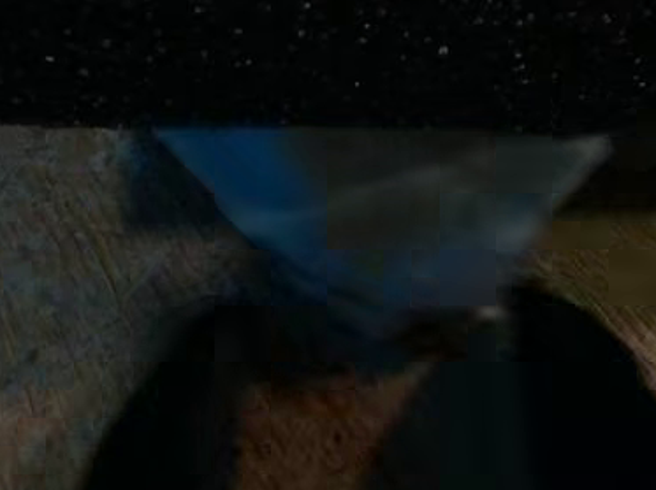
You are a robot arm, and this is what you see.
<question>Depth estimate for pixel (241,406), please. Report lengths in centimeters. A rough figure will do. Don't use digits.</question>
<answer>Ten centimetres.</answer>
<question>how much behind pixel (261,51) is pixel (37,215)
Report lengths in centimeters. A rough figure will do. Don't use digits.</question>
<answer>Six centimetres.</answer>
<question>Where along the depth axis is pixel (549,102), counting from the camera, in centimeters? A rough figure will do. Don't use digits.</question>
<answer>Seven centimetres.</answer>
